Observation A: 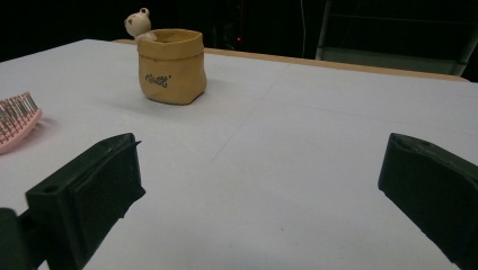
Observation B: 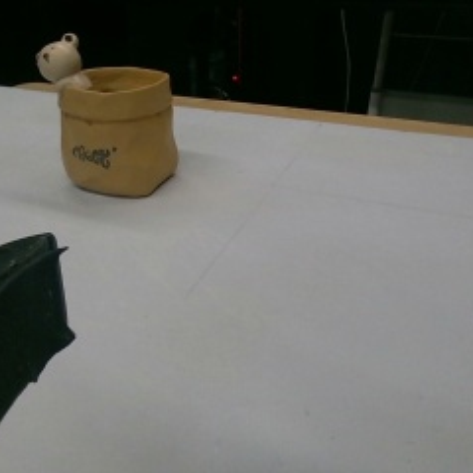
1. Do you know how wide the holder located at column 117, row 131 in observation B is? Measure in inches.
3.0 in
